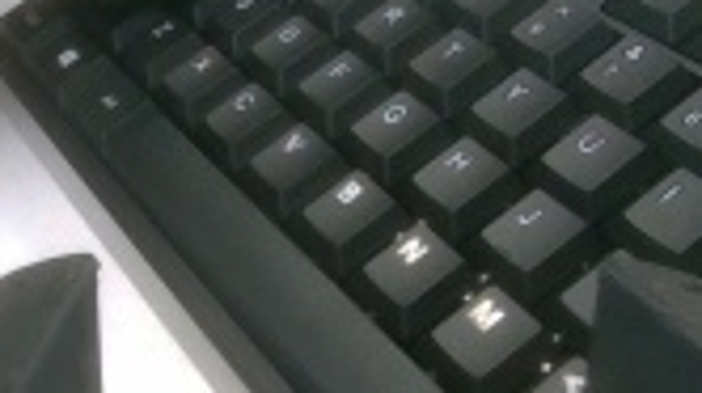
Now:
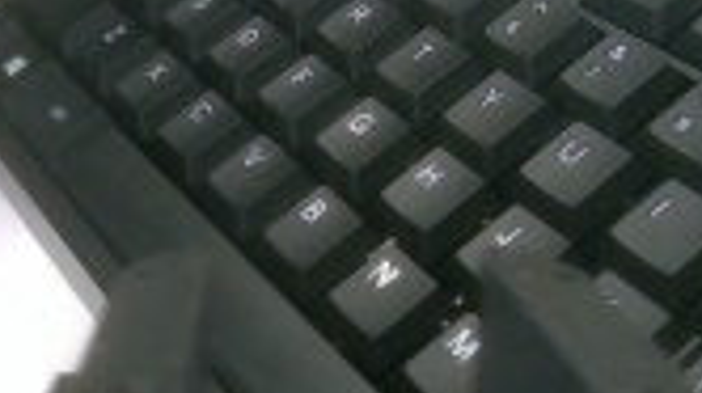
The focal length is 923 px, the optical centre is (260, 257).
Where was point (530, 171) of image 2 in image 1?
[551, 159]
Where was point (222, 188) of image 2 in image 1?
[263, 171]
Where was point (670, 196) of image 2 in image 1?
[679, 183]
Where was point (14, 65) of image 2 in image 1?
[67, 57]
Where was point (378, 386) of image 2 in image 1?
[408, 351]
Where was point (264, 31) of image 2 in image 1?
[304, 29]
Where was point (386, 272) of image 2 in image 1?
[416, 249]
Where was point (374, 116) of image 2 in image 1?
[406, 107]
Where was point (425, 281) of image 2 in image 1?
[452, 257]
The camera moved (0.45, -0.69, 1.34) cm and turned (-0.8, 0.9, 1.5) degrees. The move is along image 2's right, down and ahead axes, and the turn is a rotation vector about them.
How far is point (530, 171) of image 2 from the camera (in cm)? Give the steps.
Match in image 1: (551, 159)
Lens distortion: small
Corrected for the turn = (551, 159) rotated by (0.8, -0.9, -1.5) degrees = (533, 139)
Disparity in y = 139 - 171 = -32 px
Pixels from centre = 139 - 257 = -118 px
Depth = (focal length * move down - pixels from centre * move ahead) / disparity = (923 * (-0.69) - (-118) * 1.34) / (-32) = (-636.87 - (-158.12)) / (-32) = -478.75 / (-32) = 15.0 cm
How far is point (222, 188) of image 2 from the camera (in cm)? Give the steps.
Match in image 1: (263, 171)
Lens distortion: small
Corrected for the turn = (263, 171) rotated by (0.8, -0.9, -1.5) degrees = (246, 158)
Disparity in y = 158 - 188 = -30 px
Pixels from centre = 158 - 257 = -99 px
Depth = (focal length * move down - pixels from centre * move ahead) / disparity = (923 * (-0.69) - (-99) * 1.34) / (-30) = (-636.87 - (-132.66)) / (-30) = -504.21 / (-30) = 16.8 cm
